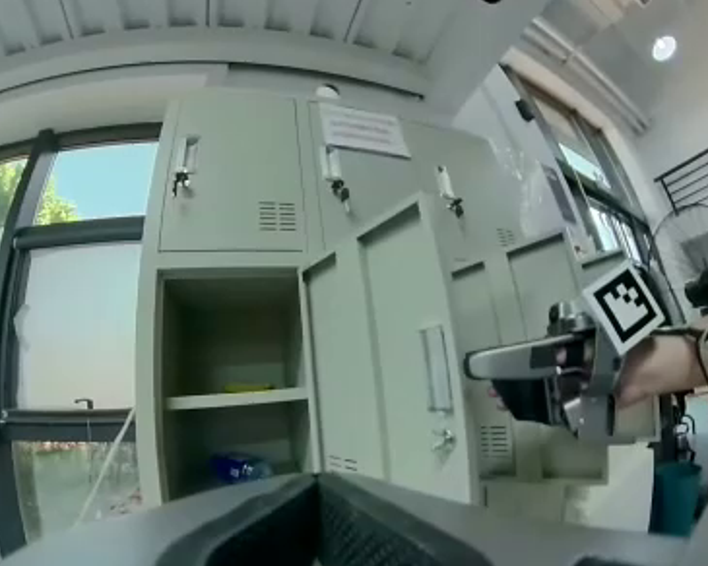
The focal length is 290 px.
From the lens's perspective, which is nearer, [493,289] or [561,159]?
[493,289]

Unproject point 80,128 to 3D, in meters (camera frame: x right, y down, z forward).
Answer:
(-1.424, -0.922, 1.135)

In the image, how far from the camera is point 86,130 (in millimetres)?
1158

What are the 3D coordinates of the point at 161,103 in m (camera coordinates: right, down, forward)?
(-0.924, -0.956, 1.217)

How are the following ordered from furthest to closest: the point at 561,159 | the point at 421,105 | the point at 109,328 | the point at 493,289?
the point at 561,159, the point at 421,105, the point at 109,328, the point at 493,289

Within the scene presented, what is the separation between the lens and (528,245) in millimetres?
494

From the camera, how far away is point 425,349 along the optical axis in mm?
310

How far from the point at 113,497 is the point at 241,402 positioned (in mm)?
1027

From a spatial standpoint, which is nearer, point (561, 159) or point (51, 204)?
point (51, 204)

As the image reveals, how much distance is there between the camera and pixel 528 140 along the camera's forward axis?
6.548ft

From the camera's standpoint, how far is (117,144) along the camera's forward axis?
1247 mm

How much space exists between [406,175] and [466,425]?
1.875 feet

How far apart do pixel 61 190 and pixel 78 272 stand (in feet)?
1.780

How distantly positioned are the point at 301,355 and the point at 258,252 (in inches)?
9.20

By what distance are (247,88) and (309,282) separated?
49.70 inches

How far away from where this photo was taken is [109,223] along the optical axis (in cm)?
101.6

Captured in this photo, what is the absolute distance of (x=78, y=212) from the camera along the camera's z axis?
1.056m

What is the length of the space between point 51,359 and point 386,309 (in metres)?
1.346

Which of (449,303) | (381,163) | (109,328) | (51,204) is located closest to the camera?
(449,303)

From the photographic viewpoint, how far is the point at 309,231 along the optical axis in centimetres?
53.5

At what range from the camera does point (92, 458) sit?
740 millimetres

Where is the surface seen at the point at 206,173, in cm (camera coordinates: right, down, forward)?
(-27.0, -21.6, 50.6)

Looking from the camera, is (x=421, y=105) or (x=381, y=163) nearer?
(x=381, y=163)
